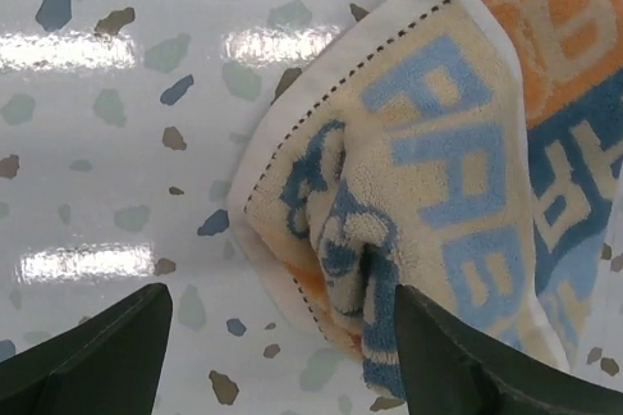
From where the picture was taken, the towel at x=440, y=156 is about 17.6 cm away.
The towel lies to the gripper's right.
